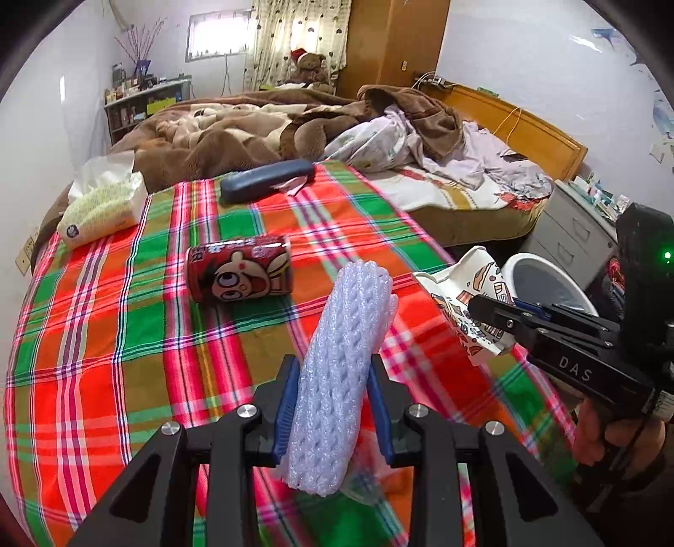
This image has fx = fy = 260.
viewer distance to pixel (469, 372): 19 centimeters
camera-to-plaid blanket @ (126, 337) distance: 17 centimeters
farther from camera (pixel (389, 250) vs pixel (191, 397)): pixel (389, 250)
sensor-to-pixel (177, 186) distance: 33 centimeters
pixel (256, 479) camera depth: 13 centimeters
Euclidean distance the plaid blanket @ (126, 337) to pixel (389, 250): 28 centimeters
